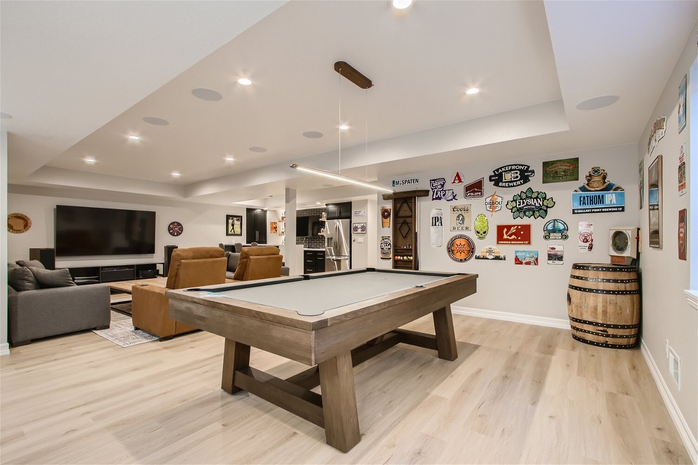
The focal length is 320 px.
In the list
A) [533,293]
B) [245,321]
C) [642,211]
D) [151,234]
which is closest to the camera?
[245,321]

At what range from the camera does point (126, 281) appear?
7.34 metres

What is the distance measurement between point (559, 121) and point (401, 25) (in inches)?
83.1

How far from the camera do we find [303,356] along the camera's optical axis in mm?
1427

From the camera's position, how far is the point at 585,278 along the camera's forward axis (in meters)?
3.37

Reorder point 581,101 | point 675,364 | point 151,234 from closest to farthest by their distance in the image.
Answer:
point 675,364, point 581,101, point 151,234

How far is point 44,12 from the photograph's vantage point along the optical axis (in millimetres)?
1614

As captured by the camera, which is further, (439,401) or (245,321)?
(439,401)

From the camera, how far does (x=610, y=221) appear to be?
12.6ft

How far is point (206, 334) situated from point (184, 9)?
11.3 ft

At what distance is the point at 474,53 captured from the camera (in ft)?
8.06

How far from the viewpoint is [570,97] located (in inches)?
102

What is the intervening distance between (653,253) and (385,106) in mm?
2741

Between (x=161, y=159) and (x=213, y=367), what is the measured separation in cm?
437

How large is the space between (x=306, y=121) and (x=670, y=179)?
10.9 ft

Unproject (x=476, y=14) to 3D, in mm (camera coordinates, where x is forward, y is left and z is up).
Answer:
(2029, -798, 1365)

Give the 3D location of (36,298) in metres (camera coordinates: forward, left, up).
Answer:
(3.50, 3.37, -0.71)

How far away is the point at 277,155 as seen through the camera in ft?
18.3

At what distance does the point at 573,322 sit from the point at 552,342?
0.32 metres

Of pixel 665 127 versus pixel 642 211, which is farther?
pixel 642 211

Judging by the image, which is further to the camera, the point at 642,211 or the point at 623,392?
the point at 642,211

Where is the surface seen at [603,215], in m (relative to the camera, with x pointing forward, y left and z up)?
(3.87, -3.04, 0.20)

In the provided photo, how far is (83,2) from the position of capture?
1541mm
